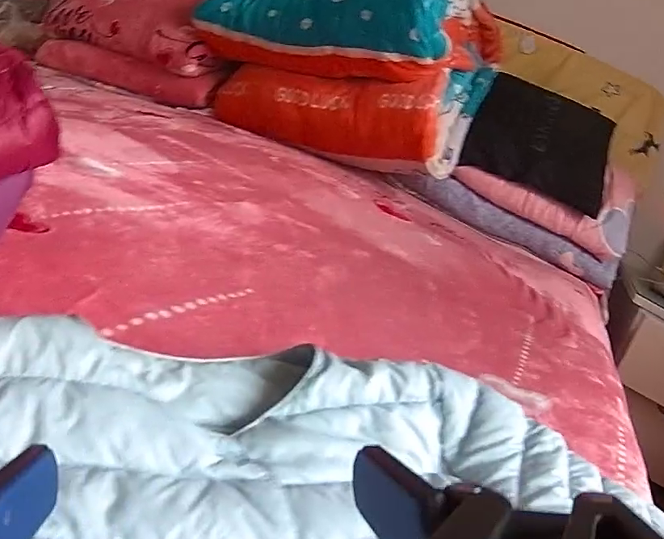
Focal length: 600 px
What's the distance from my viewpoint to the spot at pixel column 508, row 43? 164.4 cm
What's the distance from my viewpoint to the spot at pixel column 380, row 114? 125.2 cm
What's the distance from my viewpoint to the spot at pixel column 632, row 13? 156.0 cm
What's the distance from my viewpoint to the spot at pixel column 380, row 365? 38.4 cm
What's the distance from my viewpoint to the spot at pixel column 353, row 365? 37.5 cm
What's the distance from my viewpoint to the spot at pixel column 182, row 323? 44.3 cm
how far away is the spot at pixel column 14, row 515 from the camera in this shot 9.9 cm
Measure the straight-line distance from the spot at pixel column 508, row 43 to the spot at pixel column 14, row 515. 179.8 cm
